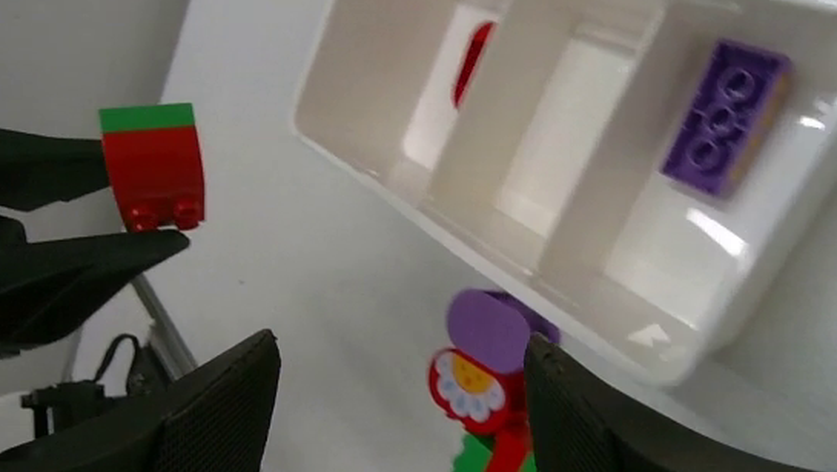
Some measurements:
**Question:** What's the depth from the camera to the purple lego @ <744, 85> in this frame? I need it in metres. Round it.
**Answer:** About 0.26 m.

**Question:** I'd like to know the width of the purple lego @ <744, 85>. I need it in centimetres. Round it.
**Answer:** Just about 3 cm.

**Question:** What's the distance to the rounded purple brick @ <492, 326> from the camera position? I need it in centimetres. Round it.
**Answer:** Estimated at 35 cm.

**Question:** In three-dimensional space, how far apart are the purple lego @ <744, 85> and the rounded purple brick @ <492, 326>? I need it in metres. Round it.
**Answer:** approx 0.17 m

